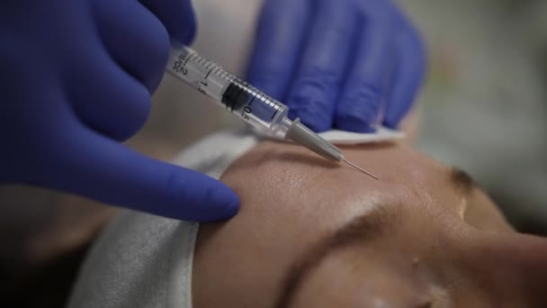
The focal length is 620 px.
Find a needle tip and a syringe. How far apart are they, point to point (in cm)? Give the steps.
Needle tip: at (360, 169), depth ≈ 19.3 cm
Syringe: at (246, 101), depth ≈ 20.8 cm
Gap across the image ≈ 4.2 cm
Depth gap = 20.8 − 19.3 = 1.5 cm
Total distance = √(gap across the image² + depth gap²) = √(4.2² + 1.5²) = 4.5 cm
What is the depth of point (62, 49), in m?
0.171
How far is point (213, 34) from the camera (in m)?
0.266
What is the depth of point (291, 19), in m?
0.249
